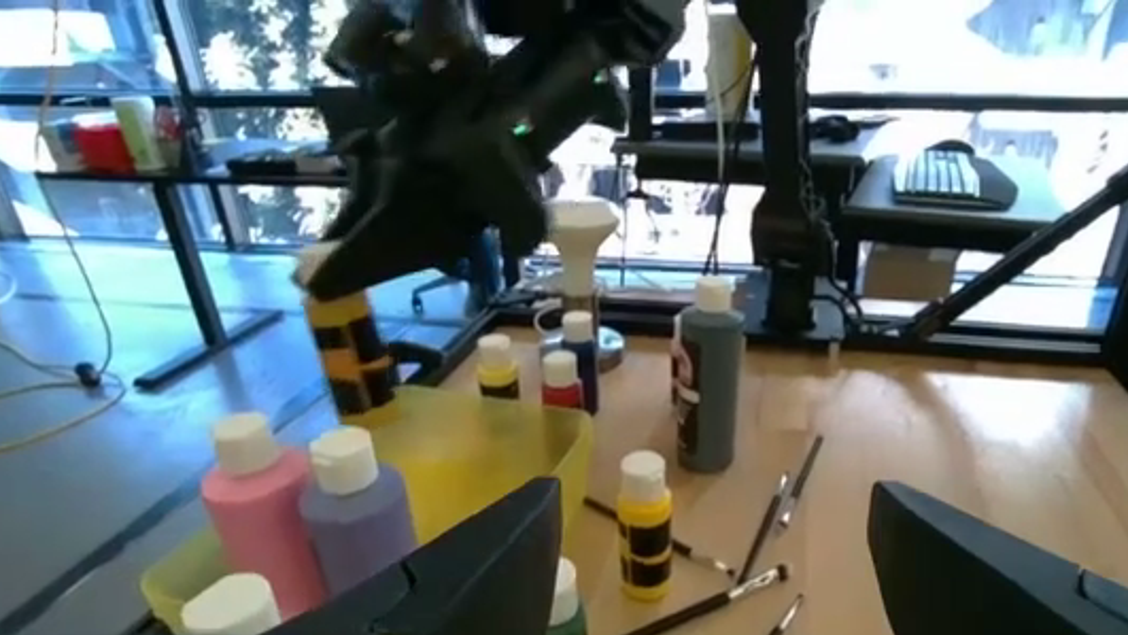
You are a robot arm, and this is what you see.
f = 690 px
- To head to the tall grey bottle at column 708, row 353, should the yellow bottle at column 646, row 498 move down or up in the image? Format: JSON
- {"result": "up"}
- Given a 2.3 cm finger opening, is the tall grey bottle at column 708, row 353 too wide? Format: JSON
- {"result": true}
